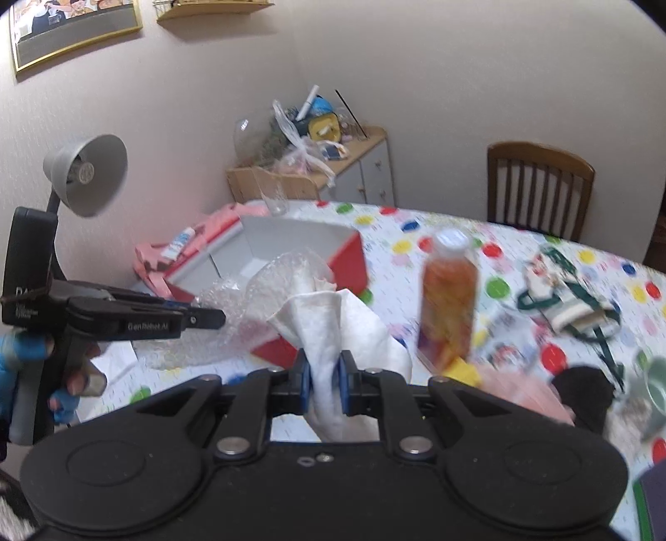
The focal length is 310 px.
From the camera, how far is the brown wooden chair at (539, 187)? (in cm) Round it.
98 cm
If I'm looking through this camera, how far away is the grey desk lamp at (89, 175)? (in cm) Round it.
38 cm
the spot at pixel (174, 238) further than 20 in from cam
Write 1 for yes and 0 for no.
1
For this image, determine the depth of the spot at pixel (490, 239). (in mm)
552 mm
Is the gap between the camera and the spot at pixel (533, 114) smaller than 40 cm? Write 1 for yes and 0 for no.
0
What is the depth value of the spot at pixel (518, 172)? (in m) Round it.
1.00 m
